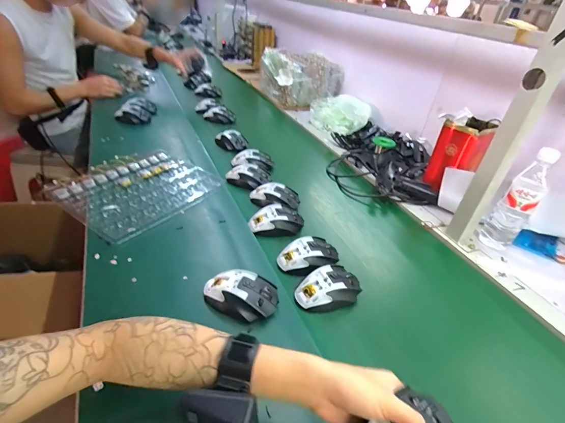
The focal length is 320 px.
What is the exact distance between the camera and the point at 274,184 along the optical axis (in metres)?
0.760

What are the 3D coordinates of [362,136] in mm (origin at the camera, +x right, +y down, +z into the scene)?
(286, -271, 1145)

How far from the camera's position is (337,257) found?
61.4cm

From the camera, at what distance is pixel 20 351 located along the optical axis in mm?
262

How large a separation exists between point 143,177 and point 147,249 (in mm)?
266

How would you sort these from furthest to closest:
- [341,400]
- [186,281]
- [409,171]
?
[409,171]
[186,281]
[341,400]

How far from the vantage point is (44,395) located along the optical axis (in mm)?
267

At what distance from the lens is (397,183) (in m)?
0.845

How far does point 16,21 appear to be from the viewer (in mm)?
1473

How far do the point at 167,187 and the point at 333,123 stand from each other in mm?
679

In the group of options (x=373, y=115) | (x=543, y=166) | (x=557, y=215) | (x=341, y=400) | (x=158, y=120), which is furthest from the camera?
(x=373, y=115)

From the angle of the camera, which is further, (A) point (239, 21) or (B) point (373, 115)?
(A) point (239, 21)

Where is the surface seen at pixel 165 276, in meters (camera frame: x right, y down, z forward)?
(-0.197, 0.109, 0.535)

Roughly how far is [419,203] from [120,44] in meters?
1.634

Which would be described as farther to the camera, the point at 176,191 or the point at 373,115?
the point at 373,115

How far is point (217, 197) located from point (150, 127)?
0.484m

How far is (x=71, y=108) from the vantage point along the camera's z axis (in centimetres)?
125.3

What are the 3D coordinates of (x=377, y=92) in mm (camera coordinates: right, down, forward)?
(542, -682, 1825)

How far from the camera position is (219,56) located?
2.073 metres

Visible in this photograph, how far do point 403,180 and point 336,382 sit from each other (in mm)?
654

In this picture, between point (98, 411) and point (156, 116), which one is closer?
point (98, 411)

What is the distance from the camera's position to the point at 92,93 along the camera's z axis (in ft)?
3.961

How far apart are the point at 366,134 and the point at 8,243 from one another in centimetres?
144.9
